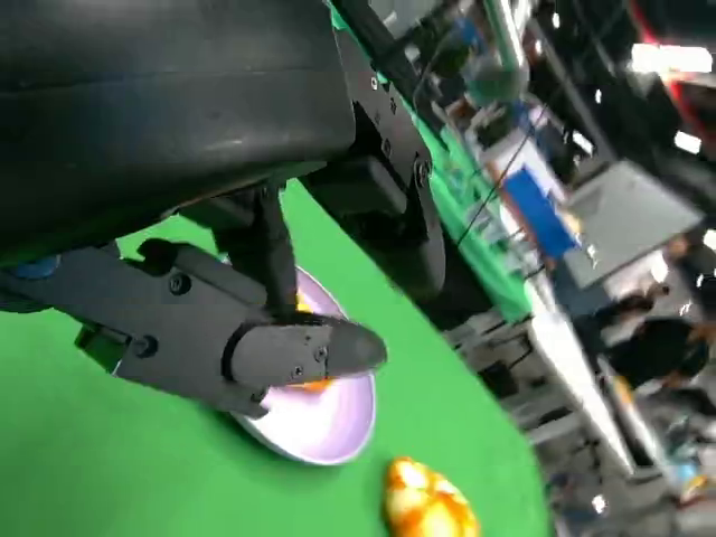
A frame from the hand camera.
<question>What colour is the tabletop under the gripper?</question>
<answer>The tabletop is green.</answer>
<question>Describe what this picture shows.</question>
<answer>A black robot gripper is held over a shallow dish on a table, with a cluttered, blurry indoor workspace in the background.</answer>
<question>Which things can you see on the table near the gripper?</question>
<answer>There is a round dish with something orange in it, and a yellow and brown item that looks like bread.</answer>
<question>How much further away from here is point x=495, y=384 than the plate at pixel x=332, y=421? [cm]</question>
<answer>~178.6 cm</answer>
